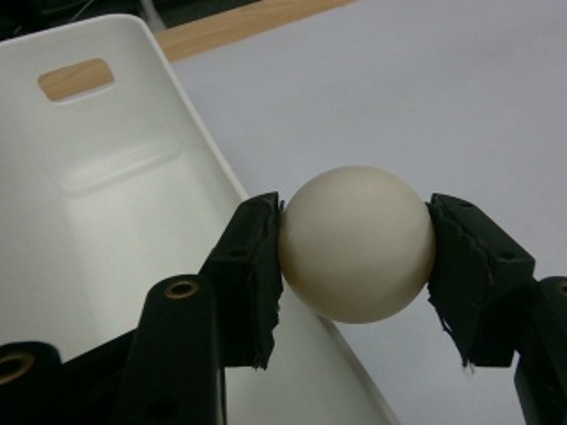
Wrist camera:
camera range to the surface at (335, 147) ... 11.3 in
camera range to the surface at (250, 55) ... 14.4 in
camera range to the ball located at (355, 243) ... 2.9 in
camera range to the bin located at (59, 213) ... 10.5 in
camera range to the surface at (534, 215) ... 9.4 in
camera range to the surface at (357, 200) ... 3.0 in
